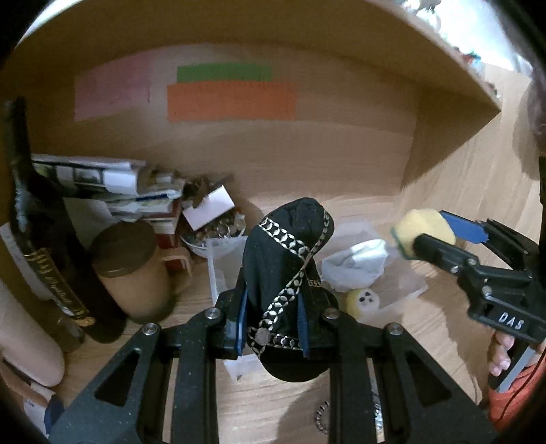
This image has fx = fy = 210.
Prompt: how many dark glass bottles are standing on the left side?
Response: there's one dark bottle on the left.

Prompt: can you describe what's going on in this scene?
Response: a gripper is holding up a dark fabric item in front of a pale bin on a wooden surface, and a second gripper on the right has a pale yellow object. a bottle, a brown container and some clutter sit over on the left.

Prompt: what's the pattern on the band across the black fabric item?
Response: black and white checks

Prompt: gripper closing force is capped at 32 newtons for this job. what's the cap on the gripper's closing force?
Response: 32 newtons

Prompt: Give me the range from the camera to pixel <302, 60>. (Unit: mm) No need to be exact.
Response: 262mm

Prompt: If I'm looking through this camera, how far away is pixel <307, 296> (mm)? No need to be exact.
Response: 88mm

